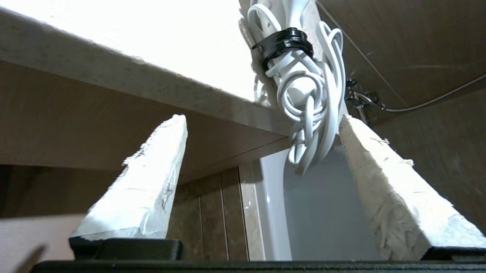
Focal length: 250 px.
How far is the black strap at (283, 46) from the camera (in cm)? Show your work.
Real size ~ 3.9 cm
Edge pixels: (261, 54), (306, 39)
Size in the image = sqrt((306 - 261)**2 + (54 - 39)**2) = 47 px
Distance = focal length * real size / size in the image = 250 * 3.9 / 47 = 20.7 cm
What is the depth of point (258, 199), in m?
0.548
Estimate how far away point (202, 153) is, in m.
0.399
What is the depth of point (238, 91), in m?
0.198
